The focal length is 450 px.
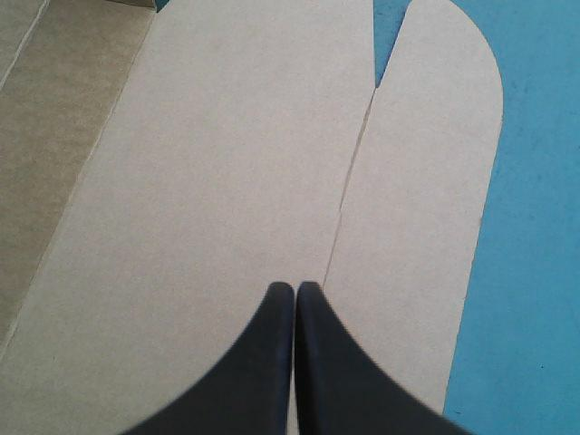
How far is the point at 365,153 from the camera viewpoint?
34.2 centimetres

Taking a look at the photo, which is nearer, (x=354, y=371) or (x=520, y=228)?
(x=354, y=371)

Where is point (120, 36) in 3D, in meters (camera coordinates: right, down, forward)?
(-0.135, -0.128, 0.362)

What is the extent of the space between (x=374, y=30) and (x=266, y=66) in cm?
9.4

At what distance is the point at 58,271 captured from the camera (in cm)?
31.3

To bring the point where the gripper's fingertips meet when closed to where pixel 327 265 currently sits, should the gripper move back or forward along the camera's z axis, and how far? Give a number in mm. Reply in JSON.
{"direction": "forward", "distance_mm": 197}

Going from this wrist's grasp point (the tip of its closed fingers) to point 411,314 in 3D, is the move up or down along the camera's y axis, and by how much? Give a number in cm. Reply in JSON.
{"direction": "down", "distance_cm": 5.0}

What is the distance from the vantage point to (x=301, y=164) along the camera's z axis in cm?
33.9

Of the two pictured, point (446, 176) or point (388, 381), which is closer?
point (388, 381)

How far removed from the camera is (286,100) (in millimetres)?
352

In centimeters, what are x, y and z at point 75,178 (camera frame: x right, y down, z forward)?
(-15.6, -1.3, 33.1)

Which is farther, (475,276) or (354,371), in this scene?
(475,276)

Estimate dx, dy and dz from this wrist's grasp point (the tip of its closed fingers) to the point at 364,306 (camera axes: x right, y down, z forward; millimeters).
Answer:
(52, 45, 190)

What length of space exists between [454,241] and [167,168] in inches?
8.58

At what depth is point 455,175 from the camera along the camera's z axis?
0.339 metres

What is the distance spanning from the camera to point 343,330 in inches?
3.68

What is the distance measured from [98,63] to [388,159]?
238 mm

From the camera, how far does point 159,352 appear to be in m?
0.301

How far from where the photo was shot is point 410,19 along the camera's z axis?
37.3 centimetres

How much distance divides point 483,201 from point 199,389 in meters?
0.309

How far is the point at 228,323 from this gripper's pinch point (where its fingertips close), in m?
0.198

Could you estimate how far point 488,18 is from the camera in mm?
375

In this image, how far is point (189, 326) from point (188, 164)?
0.117 m

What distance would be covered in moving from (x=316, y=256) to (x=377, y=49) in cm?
17.6

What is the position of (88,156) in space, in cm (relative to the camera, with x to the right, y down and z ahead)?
(-14.9, -3.0, 33.5)
